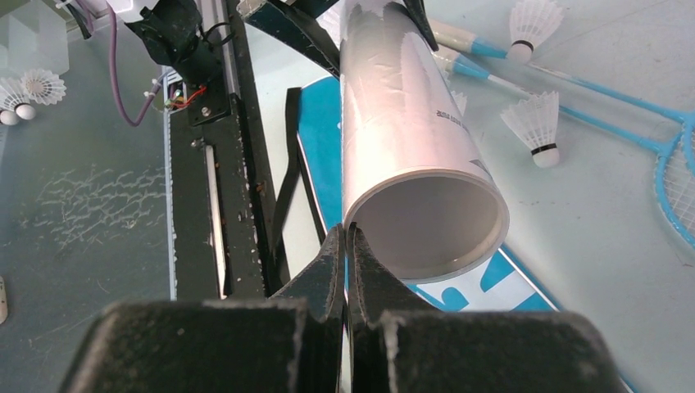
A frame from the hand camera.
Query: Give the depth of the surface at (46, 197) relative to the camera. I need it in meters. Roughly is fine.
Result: 0.57 meters from the camera.
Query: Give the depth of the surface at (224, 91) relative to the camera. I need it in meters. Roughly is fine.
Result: 0.57 meters from the camera.
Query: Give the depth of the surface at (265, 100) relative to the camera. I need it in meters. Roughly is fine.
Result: 0.55 meters from the camera.
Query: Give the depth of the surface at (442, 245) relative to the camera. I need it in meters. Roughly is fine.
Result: 0.17 meters from the camera.
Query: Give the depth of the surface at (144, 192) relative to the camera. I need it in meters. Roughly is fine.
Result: 0.53 meters from the camera.
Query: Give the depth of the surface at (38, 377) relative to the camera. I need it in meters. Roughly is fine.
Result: 0.45 meters from the camera.
